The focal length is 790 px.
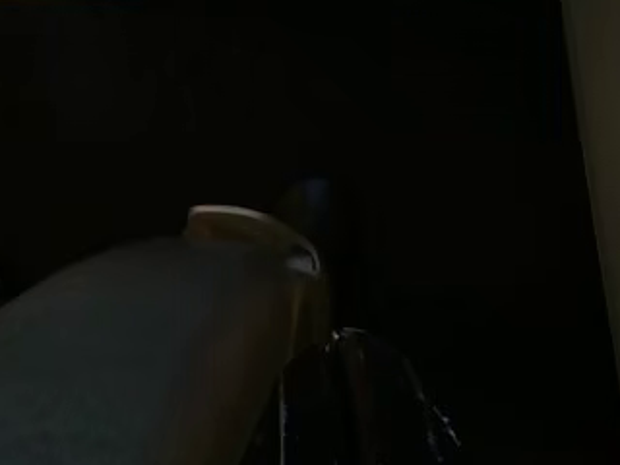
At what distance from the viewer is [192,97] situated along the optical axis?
64.5 cm

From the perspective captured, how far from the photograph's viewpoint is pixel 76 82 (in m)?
0.65

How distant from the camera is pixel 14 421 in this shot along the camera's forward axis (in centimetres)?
11.9

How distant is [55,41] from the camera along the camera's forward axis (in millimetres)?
642

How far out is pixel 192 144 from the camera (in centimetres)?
64.8

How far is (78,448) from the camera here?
114 millimetres

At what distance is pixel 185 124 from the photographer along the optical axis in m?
0.65

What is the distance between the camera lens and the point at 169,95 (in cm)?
64.5

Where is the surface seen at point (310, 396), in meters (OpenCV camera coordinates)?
(0.000, 0.018, 0.089)

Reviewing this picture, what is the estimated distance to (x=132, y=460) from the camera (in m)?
0.11

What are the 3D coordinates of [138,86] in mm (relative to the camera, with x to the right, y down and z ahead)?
(-143, -122, 644)
